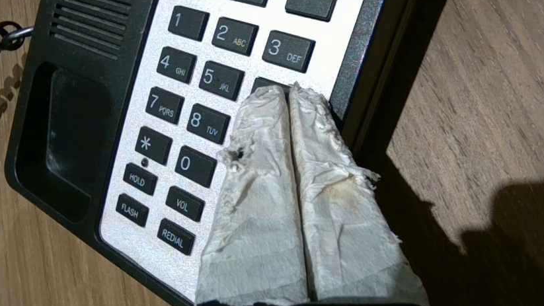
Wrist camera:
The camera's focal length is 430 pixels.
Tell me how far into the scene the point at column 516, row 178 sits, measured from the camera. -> approximately 138 millimeters
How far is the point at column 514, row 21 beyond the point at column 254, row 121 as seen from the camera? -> approximately 38 millimeters
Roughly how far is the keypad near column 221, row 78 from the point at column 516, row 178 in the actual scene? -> approximately 99 millimeters
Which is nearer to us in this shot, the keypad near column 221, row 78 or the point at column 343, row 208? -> the point at column 343, row 208
